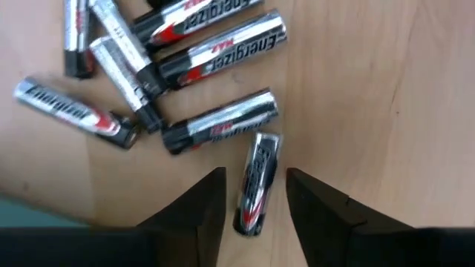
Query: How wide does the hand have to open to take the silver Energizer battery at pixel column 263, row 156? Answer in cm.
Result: 1.2 cm
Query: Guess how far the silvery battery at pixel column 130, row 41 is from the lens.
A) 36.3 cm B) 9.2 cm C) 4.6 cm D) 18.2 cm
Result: B
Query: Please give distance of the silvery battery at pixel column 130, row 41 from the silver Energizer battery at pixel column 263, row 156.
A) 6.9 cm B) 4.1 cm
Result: A
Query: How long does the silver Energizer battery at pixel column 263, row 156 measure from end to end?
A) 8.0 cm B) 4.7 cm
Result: B
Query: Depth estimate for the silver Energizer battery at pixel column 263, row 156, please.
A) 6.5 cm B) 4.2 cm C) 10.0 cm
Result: C
